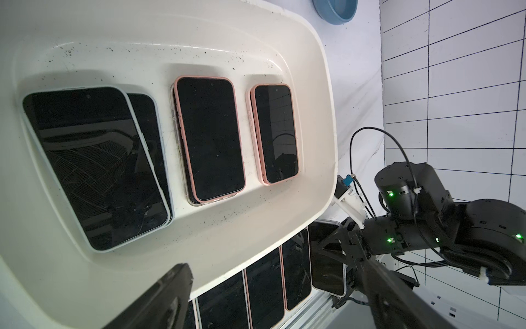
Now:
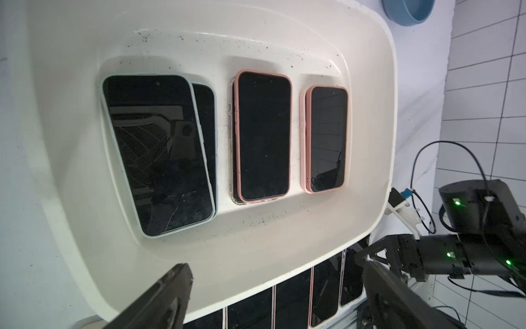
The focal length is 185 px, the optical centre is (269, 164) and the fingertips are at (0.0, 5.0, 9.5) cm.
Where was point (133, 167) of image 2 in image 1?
[75, 185]
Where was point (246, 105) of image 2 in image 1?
[189, 109]
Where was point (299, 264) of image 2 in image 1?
[259, 250]
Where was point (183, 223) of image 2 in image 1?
[137, 233]
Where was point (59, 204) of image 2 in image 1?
out of view
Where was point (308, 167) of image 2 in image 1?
[262, 161]
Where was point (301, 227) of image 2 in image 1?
[263, 218]
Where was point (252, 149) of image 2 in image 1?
[201, 150]
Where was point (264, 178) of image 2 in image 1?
[218, 177]
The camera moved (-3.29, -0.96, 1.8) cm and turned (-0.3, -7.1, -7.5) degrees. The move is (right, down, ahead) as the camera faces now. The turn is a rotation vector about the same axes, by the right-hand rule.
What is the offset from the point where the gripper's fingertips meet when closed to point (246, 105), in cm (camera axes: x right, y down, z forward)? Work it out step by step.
In image 1: (189, 109)
Lens distortion: small
Without the rotation = (189, 109) rotated by (0.3, 7.1, 7.5) degrees = (222, 102)
Shift in x = 222 − 246 = -24 px
Pixels from centre = 222 − 269 = -47 px
Depth = (focal length × move right − pixels from centre × move ahead) ÷ shift = (185 × (-3.29) − (-47) × 1.8) ÷ (-24) = (-608.65 − (-84.6)) ÷ (-24) = -524.05 ÷ (-24) = 21.8 cm
Right of the camera ≈ -2.7 cm
Down from the camera ≈ -6.6 cm
From the fingertips = (right, down, depth) − fingertips = (-2.7, -6.6, 21.8) − (0.0, 5.0, 9.5) = (-2.7, -11.6, 12.3) cm
If I closed now, would that point be between the fingertips? no
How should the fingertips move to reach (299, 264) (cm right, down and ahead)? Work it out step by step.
In image 1: (259, 250)
Lens distortion: small
Without the rotation = (259, 250) rotated by (0.3, 7.1, 7.5) degrees = (271, 248)
Shift in x = 271 − 299 = -28 px
Pixels from centre = 271 − 269 = 2 px
Depth = (focal length × move right − pixels from centre × move ahead) ÷ shift = (185 × (-3.29) − 2 × 1.8) ÷ (-28) = (-608.65 − 3.6) ÷ (-28) = -612.25 ÷ (-28) = 21.9 cm
Right of the camera ≈ 3.5 cm
Down from the camera ≈ 11.1 cm
From the fingertips = (right, down, depth) − fingertips = (3.5, 11.1, 21.9) − (0.0, 5.0, 9.5) = (3.5, 6.1, 12.4) cm
If I closed now, would that point be between the fingertips? no
